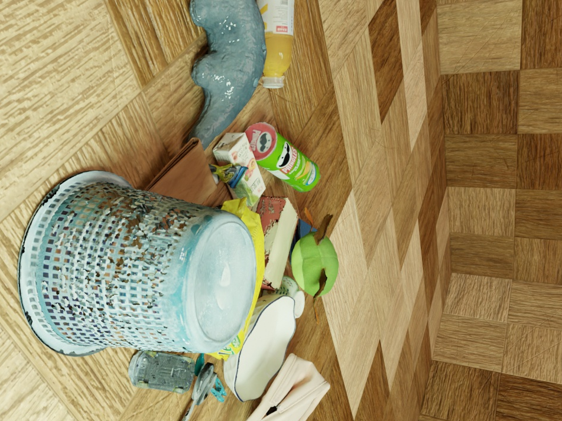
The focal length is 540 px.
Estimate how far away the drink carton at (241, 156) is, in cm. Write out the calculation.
Endpoints: (225, 134), (255, 210)
Physical size ≈ 14.0 cm
Size in pixels = √((255 − 225)² + (210 − 134)²) = 82 px
Distance = focal length × physical size / size in pixels = 540 × 14.0 / 82 = 92.2 cm
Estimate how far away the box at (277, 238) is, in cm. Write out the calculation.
Endpoints: (271, 196), (277, 289)
Physical size ≈ 17.3 cm
Size in pixels = √((277 − 271)² + (289 − 196)²) = 93 px
Distance = focal length × physical size / size in pixels = 540 × 17.3 / 93 = 100.5 cm
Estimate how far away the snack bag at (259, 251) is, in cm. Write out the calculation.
Endpoints: (242, 197), (226, 360)
Physical size ≈ 24.8 cm
Size in pixels = √((242 − 226)² + (360 − 197)²) = 164 px
Distance = focal length × physical size / size in pixels = 540 × 24.8 / 164 = 81.7 cm
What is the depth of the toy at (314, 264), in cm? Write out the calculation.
Endpoints: (303, 221), (314, 303)
Physical size ≈ 15.7 cm
Size in pixels = √((314 − 303)² + (303 − 221)²) = 83 px
Distance = focal length × physical size / size in pixels = 540 × 15.7 / 83 = 102.1 cm
